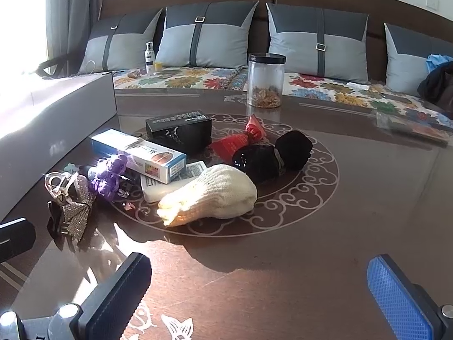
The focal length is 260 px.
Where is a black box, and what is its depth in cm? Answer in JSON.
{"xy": [185, 132], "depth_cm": 35.7}
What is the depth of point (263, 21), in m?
1.292
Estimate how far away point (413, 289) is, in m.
0.074
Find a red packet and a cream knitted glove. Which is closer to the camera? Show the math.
Red packet: pixel (229, 145), depth ~ 35.8 cm
Cream knitted glove: pixel (222, 192), depth ~ 24.6 cm
Comparison: 24.6 < 35.8
Closer to the camera: cream knitted glove
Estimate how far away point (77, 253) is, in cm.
20.9
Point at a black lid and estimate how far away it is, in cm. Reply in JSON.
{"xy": [259, 58], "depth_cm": 51.7}
